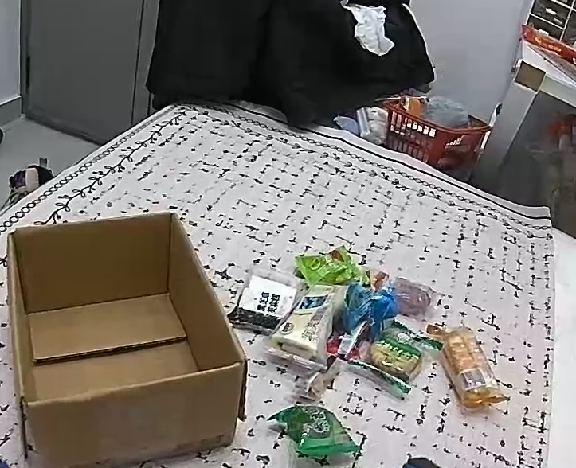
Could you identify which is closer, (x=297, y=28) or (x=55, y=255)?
(x=55, y=255)

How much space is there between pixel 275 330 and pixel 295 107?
0.482 m

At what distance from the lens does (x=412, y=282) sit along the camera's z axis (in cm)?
63.2

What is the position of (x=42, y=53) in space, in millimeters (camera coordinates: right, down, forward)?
(-752, -596, 1711)

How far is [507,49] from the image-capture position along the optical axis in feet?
3.891

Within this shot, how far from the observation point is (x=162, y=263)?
21.61 inches

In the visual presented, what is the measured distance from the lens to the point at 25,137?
1.732 meters

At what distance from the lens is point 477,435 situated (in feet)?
1.623

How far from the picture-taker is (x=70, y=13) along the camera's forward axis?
1600mm

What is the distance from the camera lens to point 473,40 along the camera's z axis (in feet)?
3.973

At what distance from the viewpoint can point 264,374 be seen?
51.4 centimetres

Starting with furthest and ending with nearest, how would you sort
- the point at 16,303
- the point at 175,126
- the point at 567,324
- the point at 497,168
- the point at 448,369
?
the point at 497,168
the point at 175,126
the point at 567,324
the point at 448,369
the point at 16,303

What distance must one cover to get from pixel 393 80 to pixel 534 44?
0.897 ft

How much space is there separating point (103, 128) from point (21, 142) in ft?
0.866

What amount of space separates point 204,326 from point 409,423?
197 mm

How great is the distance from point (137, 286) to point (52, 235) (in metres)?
0.101

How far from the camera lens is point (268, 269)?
0.642m

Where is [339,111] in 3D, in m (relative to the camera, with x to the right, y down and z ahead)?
(0.090, -0.208, 0.992)

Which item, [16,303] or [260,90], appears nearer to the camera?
[16,303]

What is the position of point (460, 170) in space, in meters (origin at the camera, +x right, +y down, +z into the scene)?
(0.311, -0.119, 1.035)

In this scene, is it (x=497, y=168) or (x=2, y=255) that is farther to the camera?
(x=497, y=168)

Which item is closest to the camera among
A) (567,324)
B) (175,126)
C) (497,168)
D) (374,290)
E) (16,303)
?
(16,303)

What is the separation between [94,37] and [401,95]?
975mm
